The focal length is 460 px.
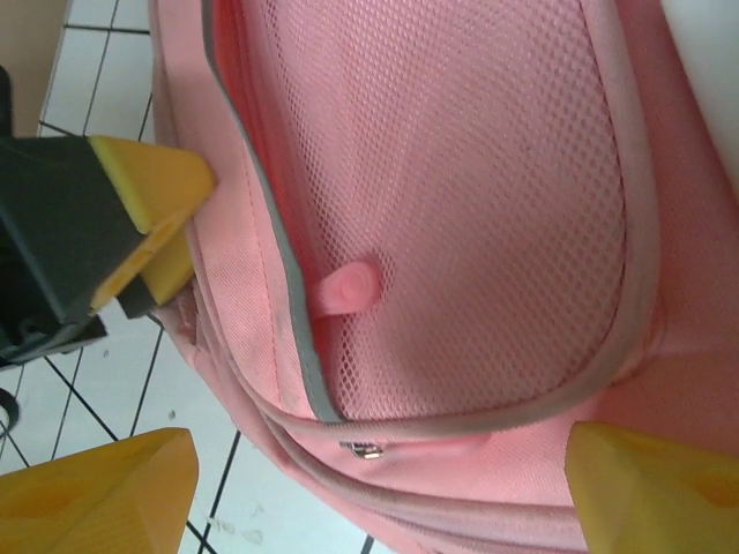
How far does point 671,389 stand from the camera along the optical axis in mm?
91

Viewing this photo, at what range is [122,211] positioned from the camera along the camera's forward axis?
0.141 metres

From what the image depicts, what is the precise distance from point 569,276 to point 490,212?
0.068 feet

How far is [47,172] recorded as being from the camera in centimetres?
13.6

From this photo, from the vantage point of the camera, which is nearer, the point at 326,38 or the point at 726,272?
the point at 726,272

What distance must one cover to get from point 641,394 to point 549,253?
3.5 cm

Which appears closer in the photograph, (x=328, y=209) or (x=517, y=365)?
(x=517, y=365)

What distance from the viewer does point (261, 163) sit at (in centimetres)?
13.1

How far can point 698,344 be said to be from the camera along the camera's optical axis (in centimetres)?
8.9

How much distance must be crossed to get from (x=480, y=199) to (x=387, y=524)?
0.349ft

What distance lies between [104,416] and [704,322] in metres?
0.391

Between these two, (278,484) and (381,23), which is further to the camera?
(278,484)

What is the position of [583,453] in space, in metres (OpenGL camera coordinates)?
(0.041, -0.032, -0.085)

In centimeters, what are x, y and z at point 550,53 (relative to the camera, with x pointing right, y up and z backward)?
(3.5, 4.5, -8.9)

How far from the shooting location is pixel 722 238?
0.283 ft

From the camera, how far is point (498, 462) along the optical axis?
10.8cm

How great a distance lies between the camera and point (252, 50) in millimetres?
136

